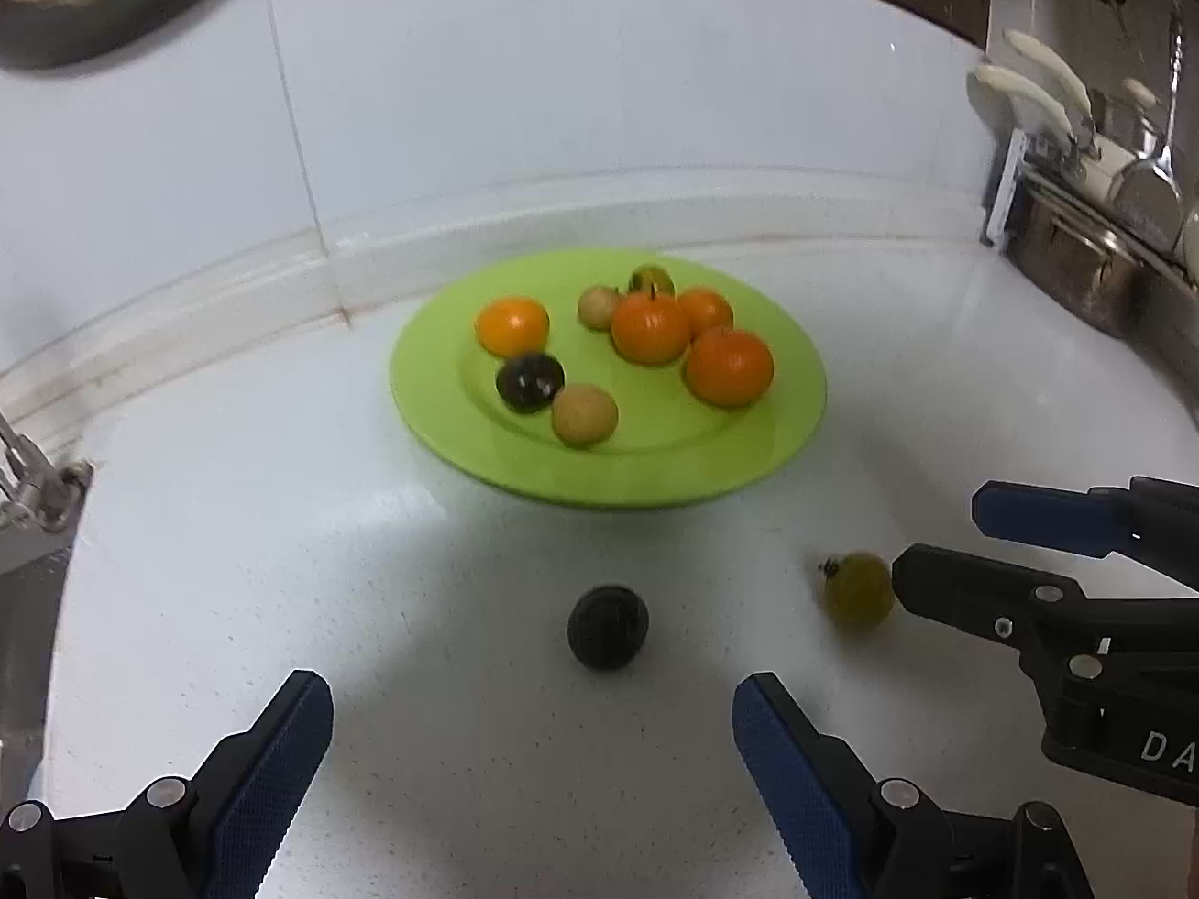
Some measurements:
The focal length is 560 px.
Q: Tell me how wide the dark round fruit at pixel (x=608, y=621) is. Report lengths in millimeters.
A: 25 millimeters.
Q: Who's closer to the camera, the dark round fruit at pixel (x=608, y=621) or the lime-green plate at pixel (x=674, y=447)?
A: The dark round fruit.
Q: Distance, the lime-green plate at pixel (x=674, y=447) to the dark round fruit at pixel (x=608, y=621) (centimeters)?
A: 9.7 centimeters.
